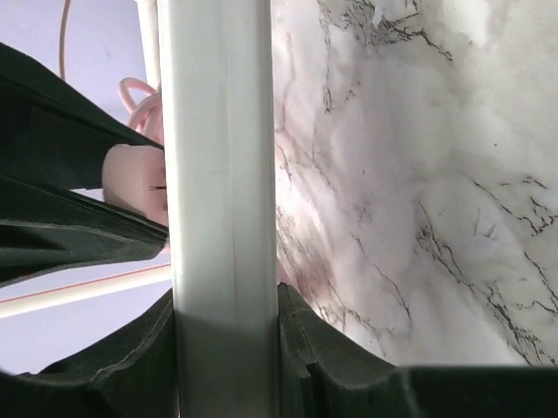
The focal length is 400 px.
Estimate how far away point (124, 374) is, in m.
0.07
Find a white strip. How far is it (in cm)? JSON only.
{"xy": [215, 40], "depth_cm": 9.8}
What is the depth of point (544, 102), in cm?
10.6
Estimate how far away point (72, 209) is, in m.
0.13
